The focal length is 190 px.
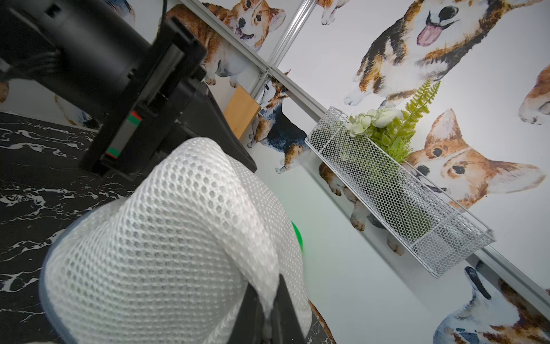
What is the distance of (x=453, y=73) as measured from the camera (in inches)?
17.90

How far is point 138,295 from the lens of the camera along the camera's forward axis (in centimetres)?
8.4

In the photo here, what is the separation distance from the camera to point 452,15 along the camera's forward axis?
1.529 ft

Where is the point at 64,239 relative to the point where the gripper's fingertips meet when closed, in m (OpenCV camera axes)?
(-0.102, -0.020, 0.001)

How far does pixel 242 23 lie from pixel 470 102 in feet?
2.17

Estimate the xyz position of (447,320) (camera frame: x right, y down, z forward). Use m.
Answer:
(0.407, 0.306, 0.431)

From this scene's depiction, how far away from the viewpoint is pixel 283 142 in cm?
74.1

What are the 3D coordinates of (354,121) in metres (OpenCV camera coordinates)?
(0.198, -0.113, 0.435)

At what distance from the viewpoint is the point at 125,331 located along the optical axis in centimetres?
8.8

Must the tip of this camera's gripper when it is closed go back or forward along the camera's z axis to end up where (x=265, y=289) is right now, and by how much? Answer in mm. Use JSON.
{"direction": "back", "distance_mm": 24}

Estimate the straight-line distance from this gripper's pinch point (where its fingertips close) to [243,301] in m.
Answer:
0.02

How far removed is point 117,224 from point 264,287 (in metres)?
0.07

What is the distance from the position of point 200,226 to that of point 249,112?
67.5cm

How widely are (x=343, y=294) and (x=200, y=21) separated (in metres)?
0.86

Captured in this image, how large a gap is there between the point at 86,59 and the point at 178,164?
0.09 m

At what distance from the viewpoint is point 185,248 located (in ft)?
0.27

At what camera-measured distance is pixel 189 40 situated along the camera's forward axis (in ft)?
0.38

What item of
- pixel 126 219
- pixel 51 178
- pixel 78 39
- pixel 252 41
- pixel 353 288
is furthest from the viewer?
pixel 252 41

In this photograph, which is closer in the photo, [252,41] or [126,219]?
[126,219]

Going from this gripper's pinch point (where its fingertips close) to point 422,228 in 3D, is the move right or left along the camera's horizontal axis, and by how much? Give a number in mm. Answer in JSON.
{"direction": "right", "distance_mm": 308}

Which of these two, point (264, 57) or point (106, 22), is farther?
point (264, 57)

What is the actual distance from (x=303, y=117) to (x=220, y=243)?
0.67 m

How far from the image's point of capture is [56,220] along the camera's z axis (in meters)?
0.34

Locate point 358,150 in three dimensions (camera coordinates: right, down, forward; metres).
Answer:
(0.212, -0.051, 0.443)

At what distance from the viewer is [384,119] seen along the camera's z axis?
1.245 feet

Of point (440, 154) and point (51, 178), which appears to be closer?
point (51, 178)

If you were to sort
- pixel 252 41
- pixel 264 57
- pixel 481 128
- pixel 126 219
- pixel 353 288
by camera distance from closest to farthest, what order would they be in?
1. pixel 126 219
2. pixel 481 128
3. pixel 353 288
4. pixel 252 41
5. pixel 264 57
